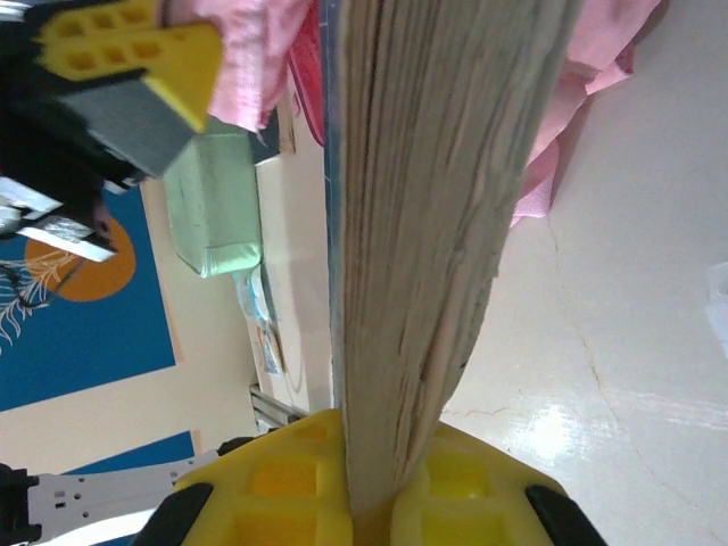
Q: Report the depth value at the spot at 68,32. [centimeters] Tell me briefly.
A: The spot at 68,32 is at a depth of 17.0 centimeters.
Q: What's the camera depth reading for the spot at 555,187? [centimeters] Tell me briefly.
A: The spot at 555,187 sits 25.2 centimeters from the camera.
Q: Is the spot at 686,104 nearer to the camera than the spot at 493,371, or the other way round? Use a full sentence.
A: In the depth comparison of the spot at 493,371 and the spot at 686,104, the closer one is the spot at 686,104.
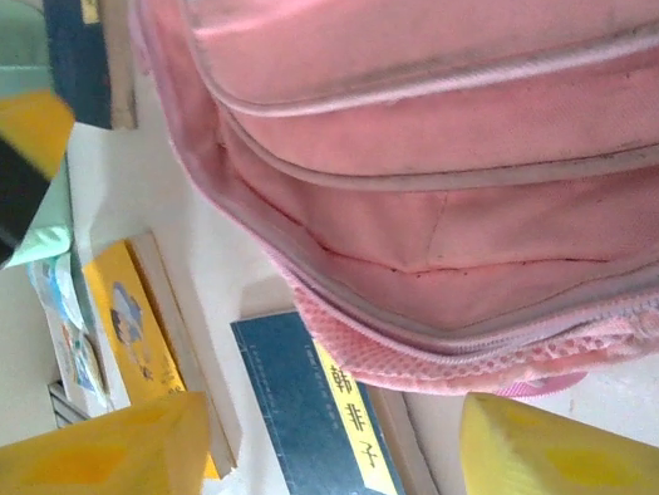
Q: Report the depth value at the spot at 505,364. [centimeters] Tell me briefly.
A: The spot at 505,364 is at a depth of 14.8 centimeters.
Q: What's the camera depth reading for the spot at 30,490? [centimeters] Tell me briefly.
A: The spot at 30,490 sits 6.0 centimeters from the camera.
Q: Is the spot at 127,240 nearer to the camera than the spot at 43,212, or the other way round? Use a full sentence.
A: In the depth comparison of the spot at 43,212 and the spot at 127,240, the closer one is the spot at 127,240.
